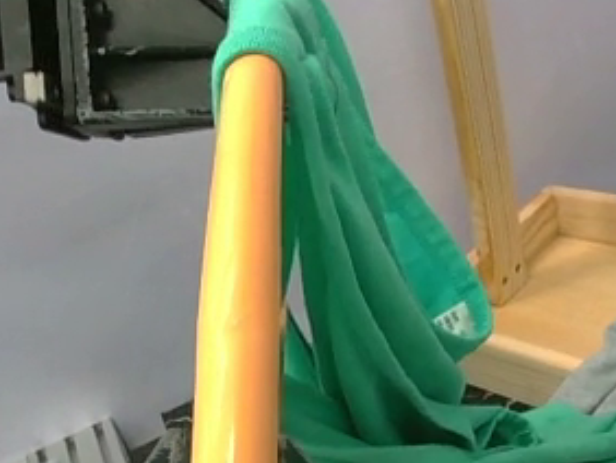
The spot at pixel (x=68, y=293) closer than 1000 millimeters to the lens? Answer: Yes
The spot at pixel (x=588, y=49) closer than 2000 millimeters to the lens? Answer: Yes
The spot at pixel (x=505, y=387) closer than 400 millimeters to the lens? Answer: No
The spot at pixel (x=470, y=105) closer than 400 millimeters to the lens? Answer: No
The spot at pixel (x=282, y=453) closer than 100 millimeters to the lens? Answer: No
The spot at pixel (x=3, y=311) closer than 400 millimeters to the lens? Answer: No
